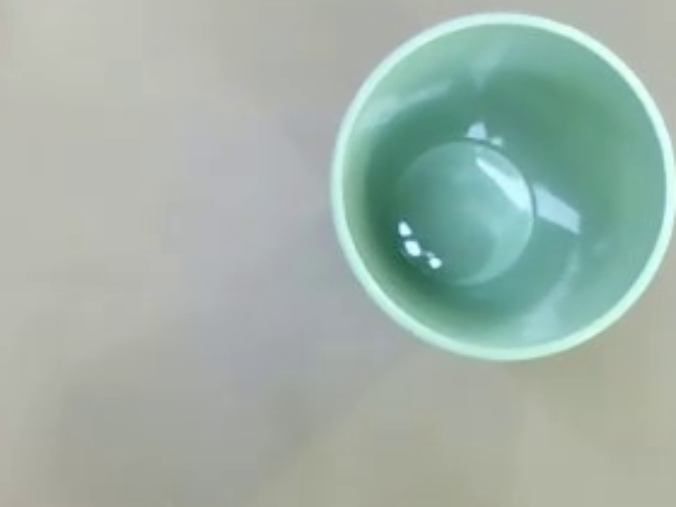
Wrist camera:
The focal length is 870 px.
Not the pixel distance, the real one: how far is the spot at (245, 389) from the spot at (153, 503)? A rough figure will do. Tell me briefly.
Just about 7 centimeters.
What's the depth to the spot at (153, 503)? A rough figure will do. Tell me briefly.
Looks like 38 centimeters.
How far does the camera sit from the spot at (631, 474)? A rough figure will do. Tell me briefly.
That's 37 centimeters.
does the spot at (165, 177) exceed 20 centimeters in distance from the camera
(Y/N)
Y
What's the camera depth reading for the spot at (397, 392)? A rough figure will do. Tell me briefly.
Close to 37 centimeters.
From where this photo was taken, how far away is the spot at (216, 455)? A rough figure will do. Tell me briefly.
Looks like 38 centimeters.
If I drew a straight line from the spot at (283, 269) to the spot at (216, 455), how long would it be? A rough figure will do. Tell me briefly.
My estimate is 9 centimeters.
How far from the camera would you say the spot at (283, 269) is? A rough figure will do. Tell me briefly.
It's 38 centimeters away.
